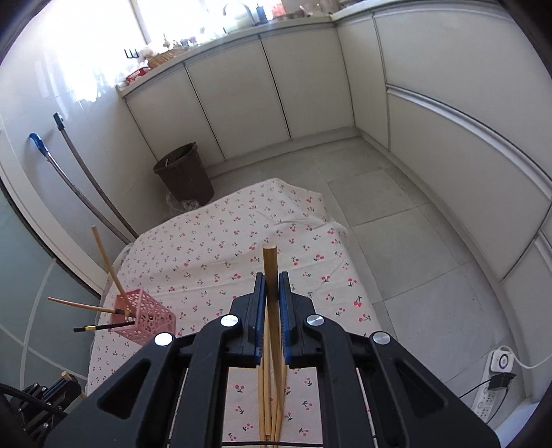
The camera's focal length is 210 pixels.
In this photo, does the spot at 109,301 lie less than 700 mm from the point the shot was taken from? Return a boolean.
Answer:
True
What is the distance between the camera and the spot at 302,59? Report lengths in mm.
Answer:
Approx. 818 mm
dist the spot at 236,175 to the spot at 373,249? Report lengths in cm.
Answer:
Approx. 87.5 cm
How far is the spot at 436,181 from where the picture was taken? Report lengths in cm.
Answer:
Approx. 55.8 cm
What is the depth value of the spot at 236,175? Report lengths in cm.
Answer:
Approx. 121.0 cm
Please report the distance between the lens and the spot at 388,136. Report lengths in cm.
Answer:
Approx. 78.1 cm
